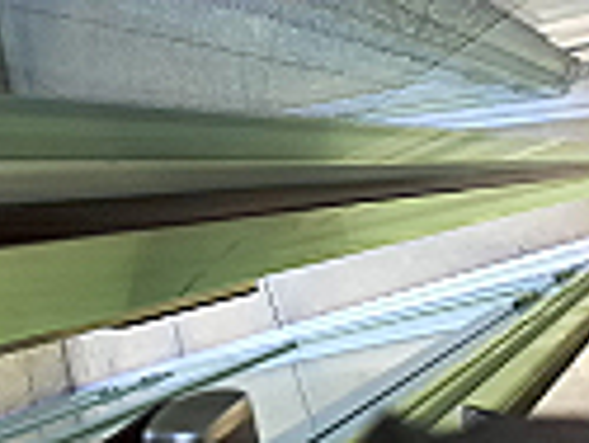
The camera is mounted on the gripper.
Out of point (x=468, y=285) and point (x=35, y=167), the one further from the camera is point (x=468, y=285).
The camera sees point (x=2, y=205) at a depth of 13.5 centimeters.
The range offset of point (x=153, y=280) beyond point (x=63, y=266) is 2.4 centimeters.
Relative to the camera, point (x=181, y=270) sits at a depth of 16.9 centimeters.
